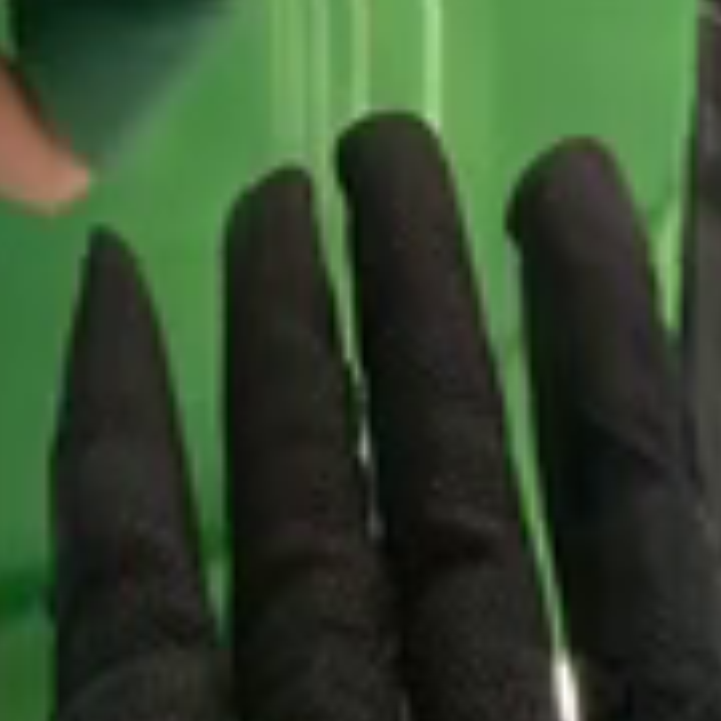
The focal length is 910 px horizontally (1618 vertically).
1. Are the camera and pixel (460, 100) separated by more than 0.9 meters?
Yes.
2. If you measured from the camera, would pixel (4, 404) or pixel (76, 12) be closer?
Pixel (76, 12).
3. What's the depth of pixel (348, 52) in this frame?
About 1.40 meters.
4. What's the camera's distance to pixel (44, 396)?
About 1.38 meters.
